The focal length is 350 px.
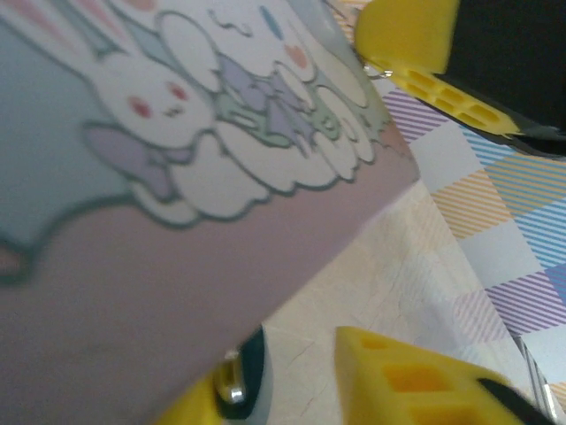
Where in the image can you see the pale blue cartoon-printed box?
[177, 177]

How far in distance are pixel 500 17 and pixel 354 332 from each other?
3.66 inches

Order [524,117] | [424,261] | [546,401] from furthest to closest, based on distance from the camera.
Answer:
[546,401] → [424,261] → [524,117]

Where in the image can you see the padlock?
(240, 381)

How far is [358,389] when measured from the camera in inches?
2.61

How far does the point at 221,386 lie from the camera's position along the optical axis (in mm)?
83

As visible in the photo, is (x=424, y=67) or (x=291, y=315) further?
(x=291, y=315)

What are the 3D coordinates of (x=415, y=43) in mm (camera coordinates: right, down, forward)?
(42, -52, 105)

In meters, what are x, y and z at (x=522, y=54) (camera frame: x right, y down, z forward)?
(0.066, -0.043, 0.093)

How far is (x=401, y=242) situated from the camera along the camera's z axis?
312 mm

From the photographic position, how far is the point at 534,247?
512mm

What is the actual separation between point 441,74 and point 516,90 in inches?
0.79

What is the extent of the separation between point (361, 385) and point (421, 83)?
96 mm

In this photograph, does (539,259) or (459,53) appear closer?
(459,53)

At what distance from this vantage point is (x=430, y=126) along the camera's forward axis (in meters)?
0.54

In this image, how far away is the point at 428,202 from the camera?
47.2 centimetres

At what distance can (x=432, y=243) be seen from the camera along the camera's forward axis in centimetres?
38.9

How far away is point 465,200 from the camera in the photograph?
1.780 feet

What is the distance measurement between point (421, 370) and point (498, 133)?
86 millimetres
